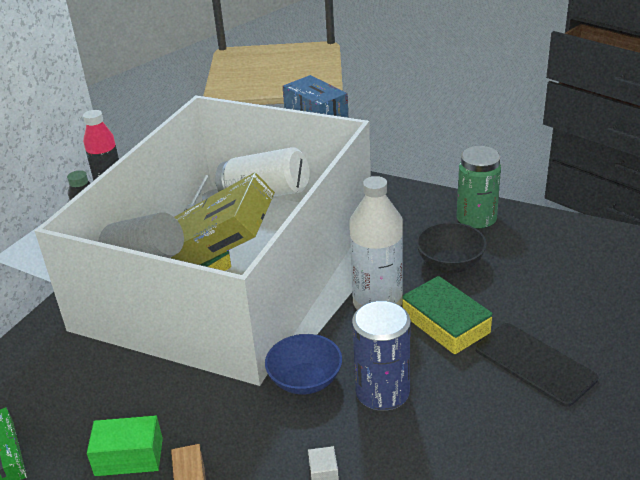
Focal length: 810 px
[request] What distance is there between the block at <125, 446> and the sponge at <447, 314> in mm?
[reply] 432
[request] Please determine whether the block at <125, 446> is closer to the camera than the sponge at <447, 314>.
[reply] yes
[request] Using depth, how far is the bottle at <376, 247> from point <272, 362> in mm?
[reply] 197
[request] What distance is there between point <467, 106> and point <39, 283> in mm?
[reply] 2196
